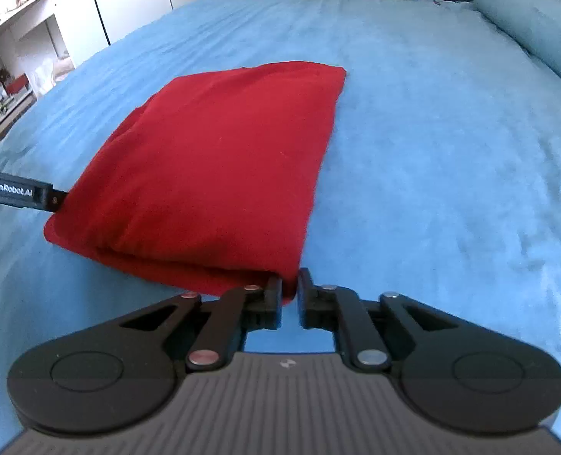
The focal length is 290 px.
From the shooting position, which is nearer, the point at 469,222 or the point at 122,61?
the point at 469,222

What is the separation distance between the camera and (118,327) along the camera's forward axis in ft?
0.214

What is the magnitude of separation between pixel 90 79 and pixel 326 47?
47.8 cm

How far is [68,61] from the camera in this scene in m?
0.587

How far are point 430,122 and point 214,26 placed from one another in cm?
58.9

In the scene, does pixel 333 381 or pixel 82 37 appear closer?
pixel 333 381

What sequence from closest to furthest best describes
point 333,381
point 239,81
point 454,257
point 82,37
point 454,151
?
1. point 333,381
2. point 454,257
3. point 454,151
4. point 239,81
5. point 82,37

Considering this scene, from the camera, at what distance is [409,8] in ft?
2.056

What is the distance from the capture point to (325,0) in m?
0.681

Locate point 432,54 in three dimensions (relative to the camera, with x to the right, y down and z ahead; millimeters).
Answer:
(256, -291, 370)

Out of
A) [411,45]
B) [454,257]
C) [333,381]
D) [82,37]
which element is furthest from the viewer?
[82,37]

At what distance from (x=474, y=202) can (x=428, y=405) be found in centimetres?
18.5

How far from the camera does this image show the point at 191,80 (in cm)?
29.3

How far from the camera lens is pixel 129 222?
0.167m

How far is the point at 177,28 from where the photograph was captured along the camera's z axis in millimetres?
602

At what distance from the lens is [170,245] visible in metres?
0.158

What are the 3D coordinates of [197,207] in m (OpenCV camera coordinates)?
(-0.048, -0.011, 0.163)

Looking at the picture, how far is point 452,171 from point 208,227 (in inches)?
7.39

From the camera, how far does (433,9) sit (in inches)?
25.26

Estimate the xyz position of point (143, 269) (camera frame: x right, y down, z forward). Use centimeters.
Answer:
(-8.5, 2.7, 16.3)

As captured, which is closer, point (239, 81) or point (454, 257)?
point (454, 257)

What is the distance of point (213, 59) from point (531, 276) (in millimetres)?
487

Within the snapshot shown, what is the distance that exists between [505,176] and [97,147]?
0.416 meters
